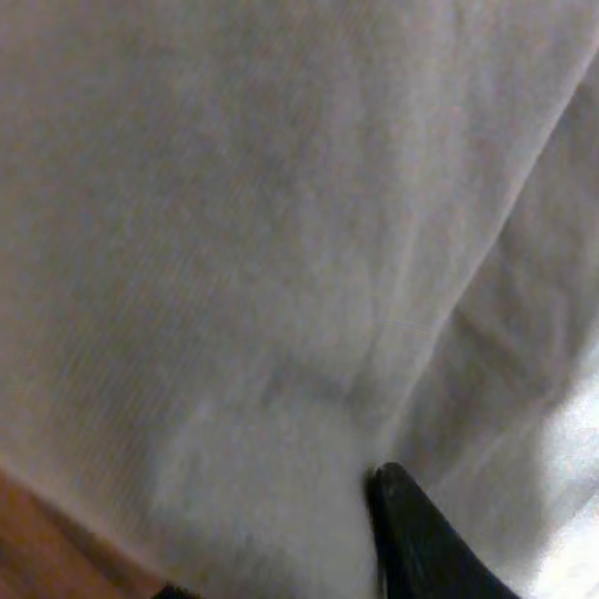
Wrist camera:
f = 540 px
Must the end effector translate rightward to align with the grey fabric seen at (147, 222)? nope
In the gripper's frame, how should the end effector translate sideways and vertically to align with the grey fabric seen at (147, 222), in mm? Move 26 mm to the left and 47 mm up.
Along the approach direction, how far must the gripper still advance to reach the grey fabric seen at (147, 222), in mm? It's 7 mm.
